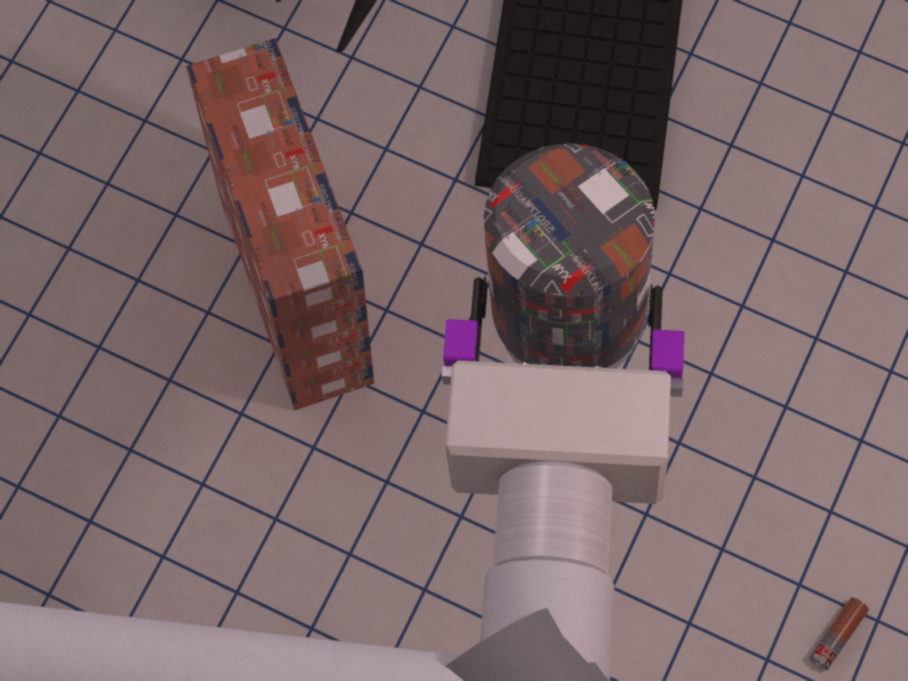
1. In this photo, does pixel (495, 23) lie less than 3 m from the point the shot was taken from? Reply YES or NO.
YES
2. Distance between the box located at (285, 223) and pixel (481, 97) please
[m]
0.30 m
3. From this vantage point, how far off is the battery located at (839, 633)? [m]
1.27 m
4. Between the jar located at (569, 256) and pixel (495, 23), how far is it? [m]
0.57 m
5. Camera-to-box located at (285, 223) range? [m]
1.16 m
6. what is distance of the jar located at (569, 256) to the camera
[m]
0.90 m
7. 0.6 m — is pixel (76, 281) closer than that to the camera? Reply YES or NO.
NO
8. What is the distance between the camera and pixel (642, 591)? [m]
1.30 m
